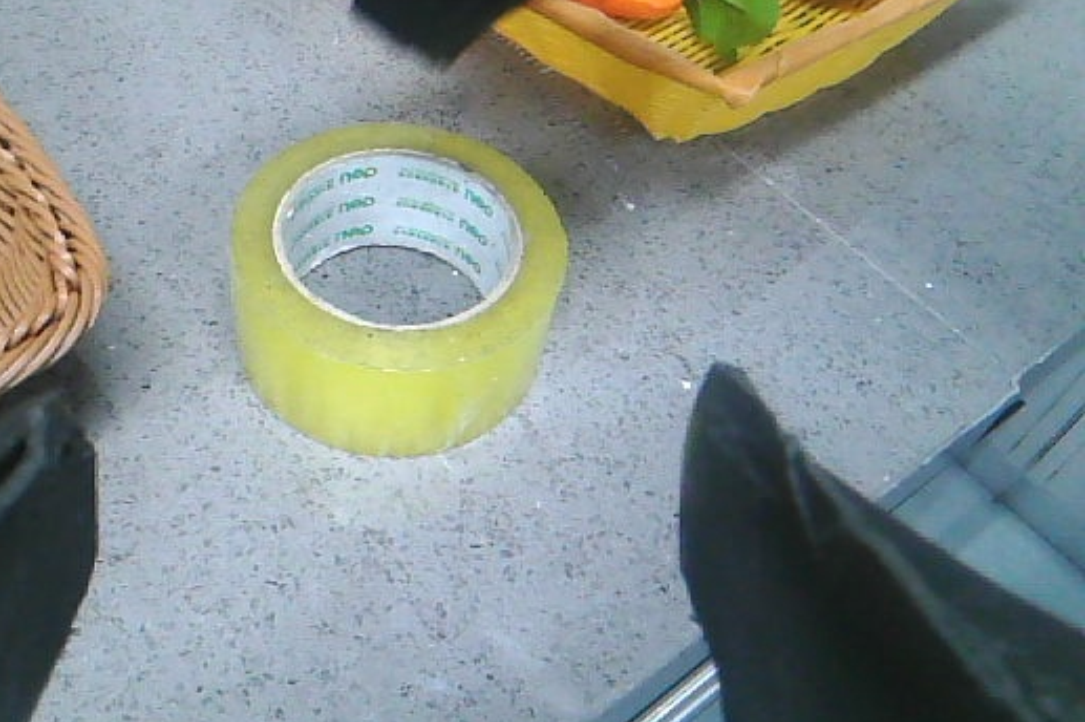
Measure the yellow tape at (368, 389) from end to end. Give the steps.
Actual size ≈ 11.7 cm
Endpoints: (399, 124), (399, 454)
Size in pixels = 454 - 124 = 330 px
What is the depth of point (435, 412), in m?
0.316
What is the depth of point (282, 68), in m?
0.466
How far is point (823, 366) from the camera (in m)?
0.372
